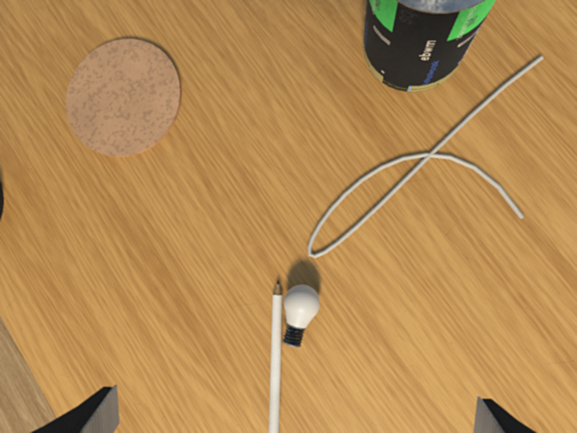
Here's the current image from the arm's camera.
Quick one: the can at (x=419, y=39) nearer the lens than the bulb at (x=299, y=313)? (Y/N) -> Y
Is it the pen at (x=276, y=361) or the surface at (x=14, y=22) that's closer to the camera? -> the pen at (x=276, y=361)
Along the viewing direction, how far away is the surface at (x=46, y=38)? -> 370 millimetres
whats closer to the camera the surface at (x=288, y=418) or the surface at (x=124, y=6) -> the surface at (x=288, y=418)
